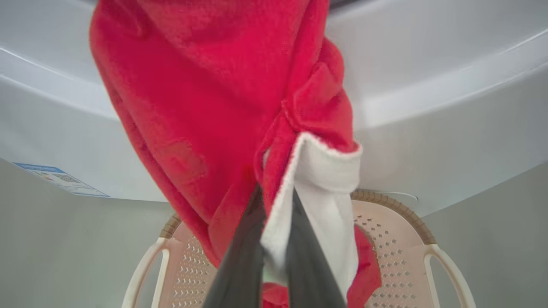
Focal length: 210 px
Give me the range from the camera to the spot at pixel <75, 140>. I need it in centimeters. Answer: ~17 cm.
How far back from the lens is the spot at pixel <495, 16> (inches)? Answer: ~3 in.
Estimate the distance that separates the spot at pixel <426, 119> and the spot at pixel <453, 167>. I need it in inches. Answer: ~3 in.
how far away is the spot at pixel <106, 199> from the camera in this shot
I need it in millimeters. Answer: ~345 mm.
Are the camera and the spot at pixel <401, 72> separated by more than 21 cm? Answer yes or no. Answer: No.
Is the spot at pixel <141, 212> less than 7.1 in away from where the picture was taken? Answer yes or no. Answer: No.
